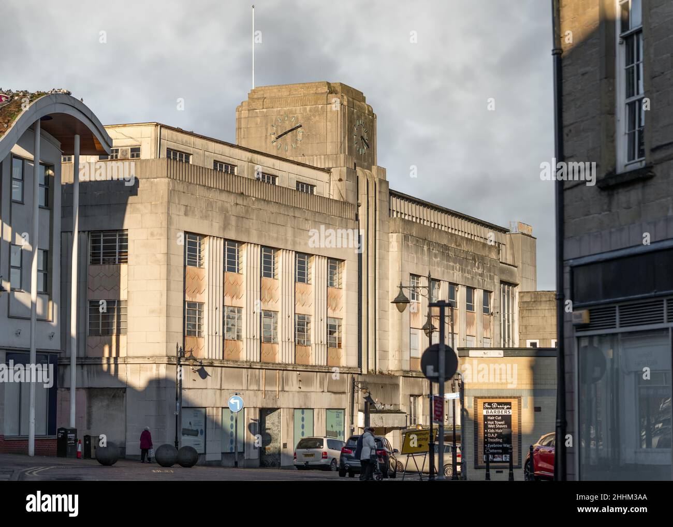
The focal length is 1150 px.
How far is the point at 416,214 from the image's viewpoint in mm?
76562

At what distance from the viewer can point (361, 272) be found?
6888cm

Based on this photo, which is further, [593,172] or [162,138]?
[162,138]

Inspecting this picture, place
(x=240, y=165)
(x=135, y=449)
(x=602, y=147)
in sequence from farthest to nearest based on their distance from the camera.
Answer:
(x=240, y=165), (x=135, y=449), (x=602, y=147)

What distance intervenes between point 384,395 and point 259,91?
20.9 m

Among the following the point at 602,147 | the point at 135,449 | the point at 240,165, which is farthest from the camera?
the point at 240,165

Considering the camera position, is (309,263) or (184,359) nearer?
(184,359)

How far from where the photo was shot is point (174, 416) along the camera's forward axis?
53812 mm

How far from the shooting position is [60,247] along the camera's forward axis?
50.2 metres

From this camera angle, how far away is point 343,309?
66.8 meters

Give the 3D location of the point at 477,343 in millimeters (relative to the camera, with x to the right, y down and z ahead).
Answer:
(9729, 5516, 79500)

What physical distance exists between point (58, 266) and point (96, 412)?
8.92 m

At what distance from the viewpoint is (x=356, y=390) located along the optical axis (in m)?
66.1

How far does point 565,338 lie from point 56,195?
33020 mm

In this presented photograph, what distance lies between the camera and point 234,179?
5956 cm

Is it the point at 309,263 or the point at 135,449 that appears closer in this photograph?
the point at 135,449

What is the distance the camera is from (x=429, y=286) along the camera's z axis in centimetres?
4103

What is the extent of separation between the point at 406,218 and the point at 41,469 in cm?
4507

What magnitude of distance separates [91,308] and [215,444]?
8937 millimetres

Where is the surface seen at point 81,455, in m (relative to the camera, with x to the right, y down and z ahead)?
(-10.84, 8.17, 49.00)

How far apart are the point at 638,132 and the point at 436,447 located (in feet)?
82.6

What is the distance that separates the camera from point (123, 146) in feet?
194

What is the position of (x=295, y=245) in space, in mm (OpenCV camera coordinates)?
(-2229, -979, 63219)
